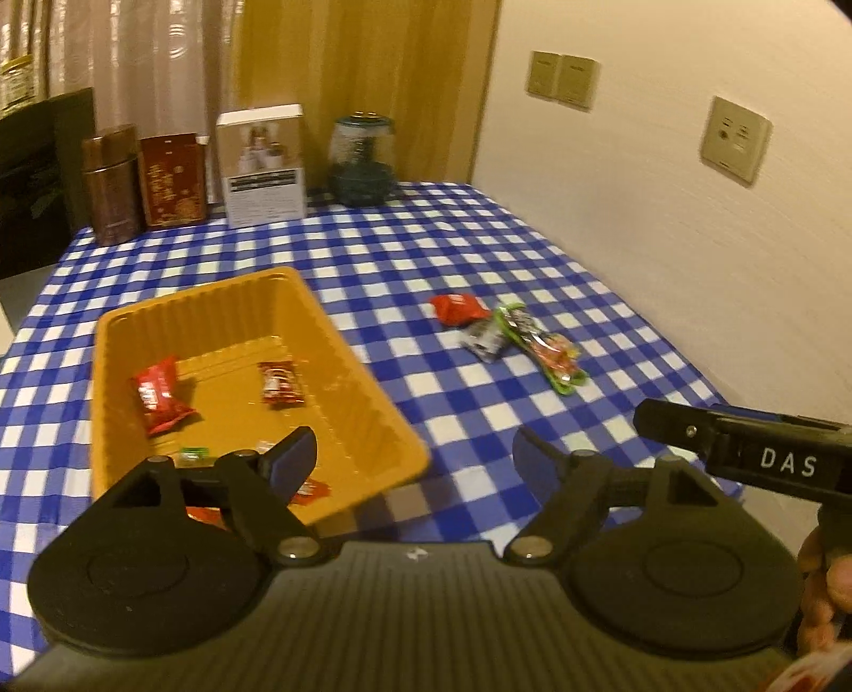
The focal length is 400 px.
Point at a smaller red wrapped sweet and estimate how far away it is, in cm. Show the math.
Position in the image: (279, 381)
Opposite edges: (262, 386), (297, 381)
Apparent span = √((297 - 262)² + (386 - 381)²) = 35 px
Physical span ≈ 3.1 cm
Distance from the camera = focal length · physical span / apparent span = 400 · 3.1 / 35 = 35.4 cm
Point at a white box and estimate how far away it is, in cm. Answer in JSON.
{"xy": [264, 162], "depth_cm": 55.1}
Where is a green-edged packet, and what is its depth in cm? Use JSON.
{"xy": [537, 347], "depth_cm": 39.2}
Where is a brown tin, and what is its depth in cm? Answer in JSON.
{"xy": [112, 183], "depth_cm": 47.5}
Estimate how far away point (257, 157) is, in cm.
54.3
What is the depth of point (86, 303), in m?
0.402
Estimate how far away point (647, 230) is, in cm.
47.6
